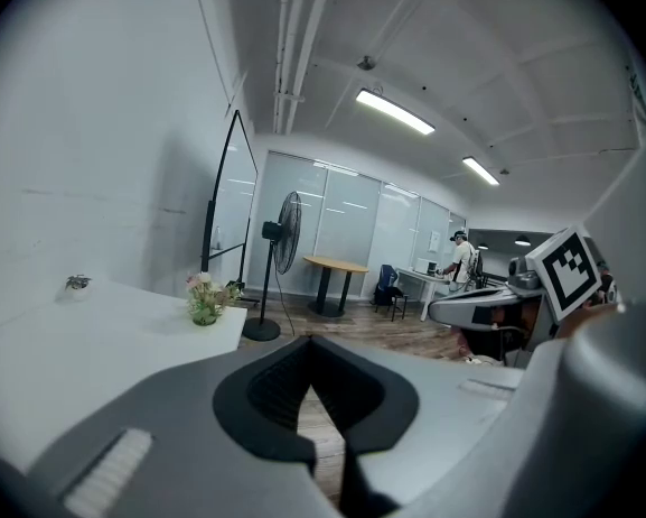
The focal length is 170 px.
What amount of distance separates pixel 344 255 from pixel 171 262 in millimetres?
2644

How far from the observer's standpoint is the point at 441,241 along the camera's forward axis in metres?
3.816

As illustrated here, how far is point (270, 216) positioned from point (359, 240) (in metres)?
1.683

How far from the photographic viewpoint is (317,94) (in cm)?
224.6

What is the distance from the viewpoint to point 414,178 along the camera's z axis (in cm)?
336.2

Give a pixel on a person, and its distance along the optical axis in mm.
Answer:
[461,258], 2402 mm

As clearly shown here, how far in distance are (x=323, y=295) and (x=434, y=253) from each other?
3.104 metres

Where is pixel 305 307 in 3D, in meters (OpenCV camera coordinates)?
(-0.266, 0.740, 2.496)

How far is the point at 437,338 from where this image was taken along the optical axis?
211.6 cm

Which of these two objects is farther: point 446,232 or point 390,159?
point 446,232

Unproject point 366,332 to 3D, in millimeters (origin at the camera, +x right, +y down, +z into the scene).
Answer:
(568, 947, 2075)

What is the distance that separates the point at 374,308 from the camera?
3013mm

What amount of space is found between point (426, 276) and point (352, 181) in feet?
7.223

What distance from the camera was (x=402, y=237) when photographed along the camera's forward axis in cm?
341.6

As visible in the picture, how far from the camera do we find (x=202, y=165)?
0.995m

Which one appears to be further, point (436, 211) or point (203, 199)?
point (436, 211)

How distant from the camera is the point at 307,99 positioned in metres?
2.407
